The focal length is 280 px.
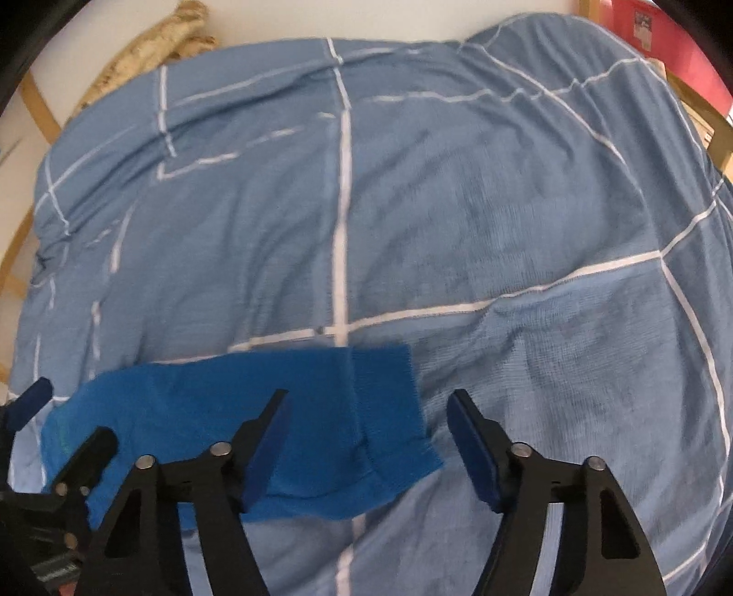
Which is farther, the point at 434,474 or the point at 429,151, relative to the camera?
the point at 429,151

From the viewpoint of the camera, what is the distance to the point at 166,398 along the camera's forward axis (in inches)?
7.03

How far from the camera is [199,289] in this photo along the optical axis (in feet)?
0.69

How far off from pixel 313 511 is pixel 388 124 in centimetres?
34.5

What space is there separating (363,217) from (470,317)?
0.11 meters

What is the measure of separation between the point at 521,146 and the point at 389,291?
21.3 centimetres

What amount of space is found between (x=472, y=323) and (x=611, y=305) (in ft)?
0.38

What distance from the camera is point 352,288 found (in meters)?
0.20

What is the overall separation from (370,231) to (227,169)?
20.6cm

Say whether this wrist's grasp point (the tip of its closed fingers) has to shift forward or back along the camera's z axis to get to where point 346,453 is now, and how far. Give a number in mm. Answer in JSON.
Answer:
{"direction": "forward", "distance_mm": 23}

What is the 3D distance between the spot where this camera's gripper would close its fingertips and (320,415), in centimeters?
5.1

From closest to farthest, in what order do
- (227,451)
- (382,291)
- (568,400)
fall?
(227,451) → (568,400) → (382,291)

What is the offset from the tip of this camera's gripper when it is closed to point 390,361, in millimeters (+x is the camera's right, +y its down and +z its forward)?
(12, -8, 42)

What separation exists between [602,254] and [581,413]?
128 millimetres

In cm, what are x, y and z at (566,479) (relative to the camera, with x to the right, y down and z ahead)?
(5.9, 4.9, 5.9)

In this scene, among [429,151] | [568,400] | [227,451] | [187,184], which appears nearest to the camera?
[227,451]

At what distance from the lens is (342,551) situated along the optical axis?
0.433 feet

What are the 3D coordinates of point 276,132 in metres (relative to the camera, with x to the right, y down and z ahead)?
(-0.123, -0.242, 0.303)

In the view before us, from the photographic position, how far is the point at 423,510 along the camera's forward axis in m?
0.14

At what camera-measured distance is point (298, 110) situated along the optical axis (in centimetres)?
32.8

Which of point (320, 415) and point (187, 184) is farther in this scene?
point (187, 184)

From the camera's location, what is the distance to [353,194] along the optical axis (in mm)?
220

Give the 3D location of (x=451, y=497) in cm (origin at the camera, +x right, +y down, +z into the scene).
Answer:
(4.9, 10.8, 13.9)

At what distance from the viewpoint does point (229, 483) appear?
0.205 ft

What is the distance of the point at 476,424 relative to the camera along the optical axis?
86 mm

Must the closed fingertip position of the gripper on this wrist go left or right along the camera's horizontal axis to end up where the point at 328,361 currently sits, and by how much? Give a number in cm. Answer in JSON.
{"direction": "left", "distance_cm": 2.7}

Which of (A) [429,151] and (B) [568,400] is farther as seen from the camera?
(A) [429,151]
